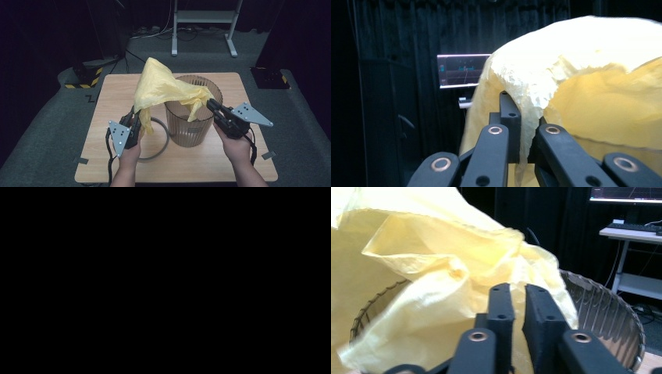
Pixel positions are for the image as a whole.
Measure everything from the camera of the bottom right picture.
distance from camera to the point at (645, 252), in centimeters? 164.2 cm
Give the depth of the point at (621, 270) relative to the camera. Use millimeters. 1613 mm
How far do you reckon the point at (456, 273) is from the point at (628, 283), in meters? 1.833 m
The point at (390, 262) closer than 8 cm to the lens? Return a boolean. false
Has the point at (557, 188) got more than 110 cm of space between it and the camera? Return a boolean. true
